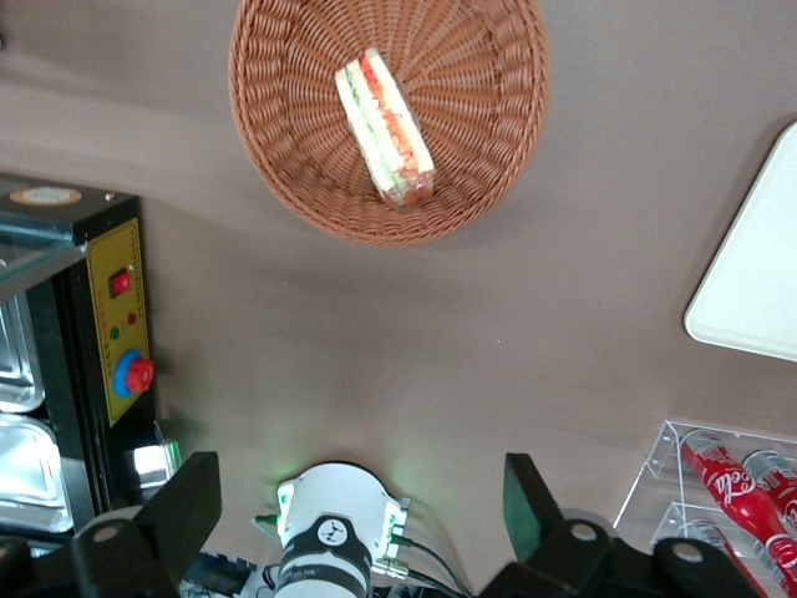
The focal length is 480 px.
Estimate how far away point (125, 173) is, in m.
0.54
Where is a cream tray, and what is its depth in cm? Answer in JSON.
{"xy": [761, 274], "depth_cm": 55.5}
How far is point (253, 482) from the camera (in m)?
0.75
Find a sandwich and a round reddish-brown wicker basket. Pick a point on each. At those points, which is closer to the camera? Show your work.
Sandwich: at (385, 125), depth ≈ 42.1 cm
Round reddish-brown wicker basket: at (287, 188), depth ≈ 48.7 cm
Compare the depths: 42.1 < 48.7
Closer: sandwich
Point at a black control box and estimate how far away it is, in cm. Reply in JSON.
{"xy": [111, 323], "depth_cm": 52.8}
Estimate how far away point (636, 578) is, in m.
0.10
